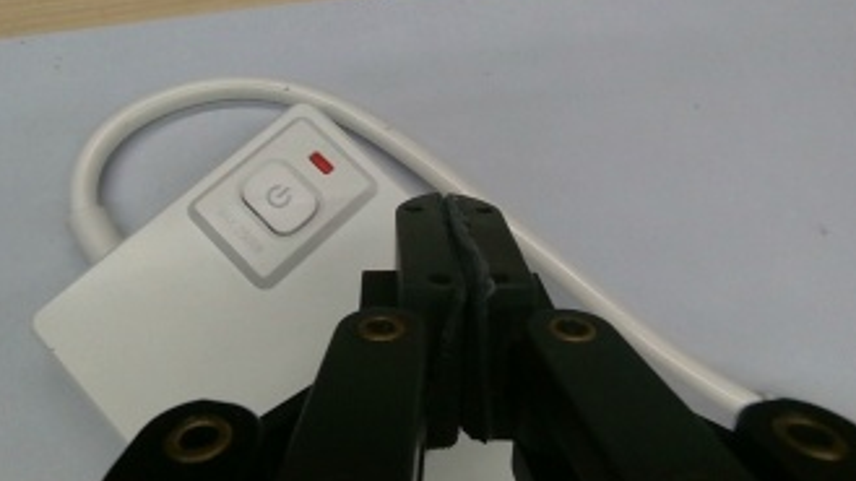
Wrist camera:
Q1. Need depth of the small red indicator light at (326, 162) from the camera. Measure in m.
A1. roughly 0.140 m

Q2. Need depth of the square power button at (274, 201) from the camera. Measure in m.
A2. roughly 0.135 m

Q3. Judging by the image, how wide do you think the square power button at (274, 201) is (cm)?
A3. roughly 1.8 cm

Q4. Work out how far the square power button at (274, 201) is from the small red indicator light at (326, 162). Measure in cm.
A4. roughly 1.6 cm

